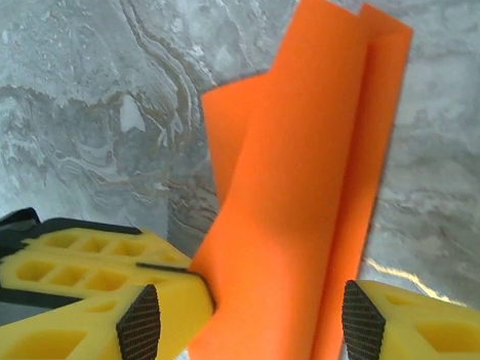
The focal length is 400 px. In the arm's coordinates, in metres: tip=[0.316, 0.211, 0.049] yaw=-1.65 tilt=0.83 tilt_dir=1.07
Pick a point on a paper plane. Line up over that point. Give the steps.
Paper plane: pixel (317, 160)
Where the gripper would land: (301, 275)
Offset right in the picture ≈ 0.004 m
Offset up in the picture ≈ 0.031 m
Picture right, in the arm's axes = (cos(yaw), sin(yaw)) = (cos(-1.65), sin(-1.65)) = (-0.079, -0.997)
Picture up, in the arm's axes = (-sin(yaw), cos(yaw)) = (0.997, -0.079)
Move = offset right · picture right + offset up · picture up = 0.004 · (-0.079, -0.997) + 0.031 · (0.997, -0.079) = (0.031, -0.006) m
Goal = tip + move = (0.316, 0.211) + (0.031, -0.006) = (0.347, 0.205) m
Distance to move = √(0.031² + (-0.006)²) = 0.032 m
Lined up before moving (within 0.02 m)? 0.032 ≥ 0.02, so no
